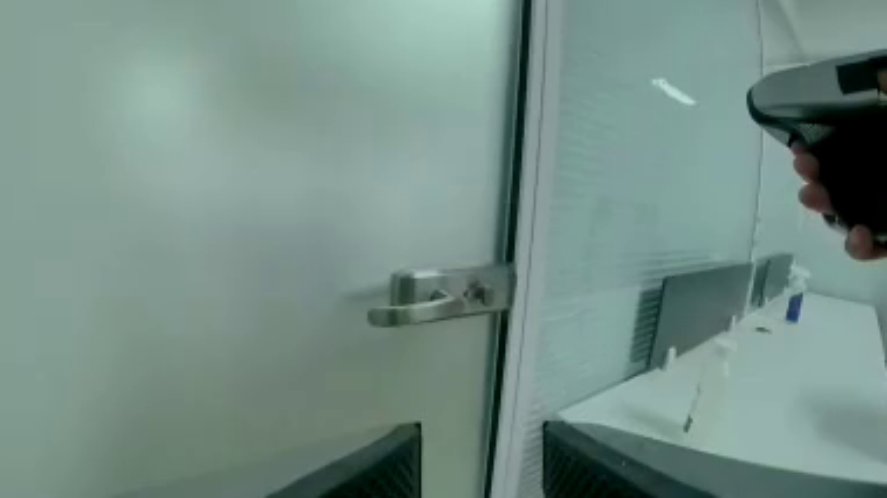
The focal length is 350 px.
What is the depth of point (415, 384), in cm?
48.2
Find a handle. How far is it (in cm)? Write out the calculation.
Pixel: (441, 293)
Edge pixels: (384, 301), (510, 285)
Size in pixels = √((510 - 384)² + (301 - 285)²) = 127 px
Actual size ≈ 18.3 cm
Depth = focal length × actual size / size in pixels = 350 × 18.3 / 127 = 50.4 cm
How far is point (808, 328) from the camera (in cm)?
114.2
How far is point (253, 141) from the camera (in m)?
0.31
